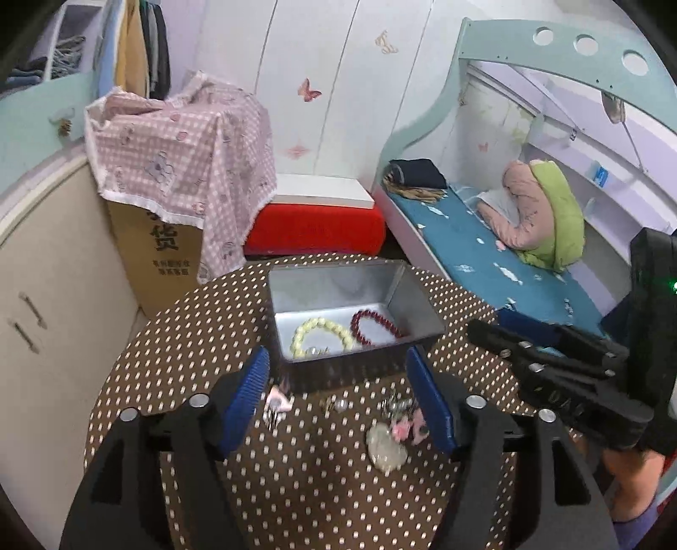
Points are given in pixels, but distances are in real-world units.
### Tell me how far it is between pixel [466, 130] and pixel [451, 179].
Looks like 0.39 m.

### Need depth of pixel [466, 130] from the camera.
1.38 m.

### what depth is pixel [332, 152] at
1.39 m.

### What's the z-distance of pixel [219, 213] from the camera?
Depth: 0.63 m.

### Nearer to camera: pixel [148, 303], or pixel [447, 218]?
Pixel [148, 303], by the look of it.

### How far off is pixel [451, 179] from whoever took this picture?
Estimated at 1.64 m.

